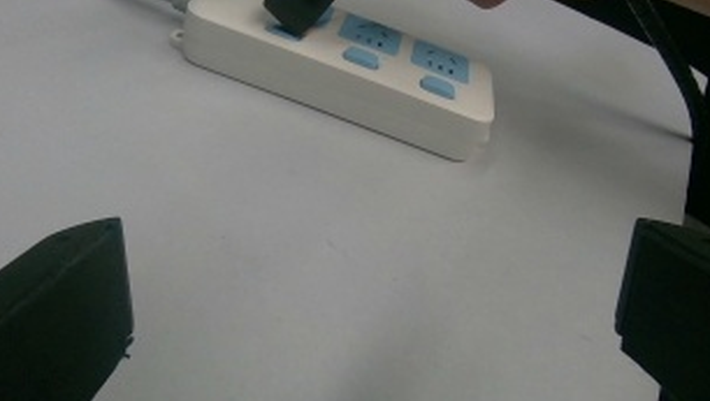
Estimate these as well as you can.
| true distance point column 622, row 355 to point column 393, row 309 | 9.8 cm |
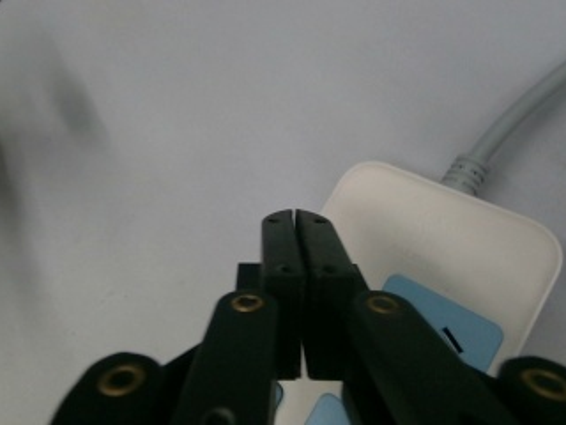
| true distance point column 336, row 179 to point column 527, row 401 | 12.6 cm |
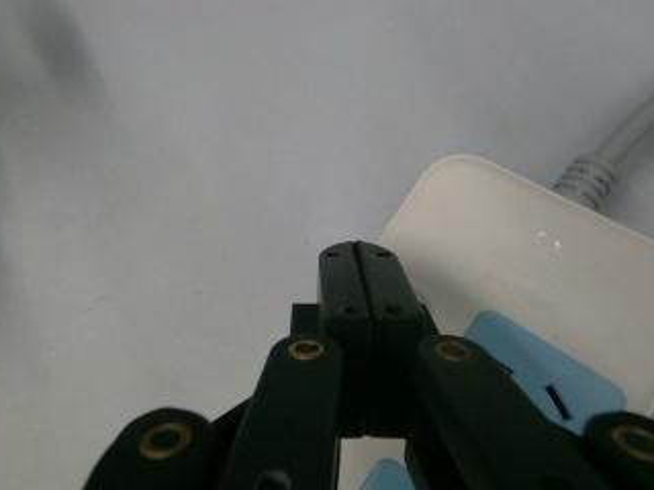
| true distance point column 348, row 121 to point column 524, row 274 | 8.6 cm |
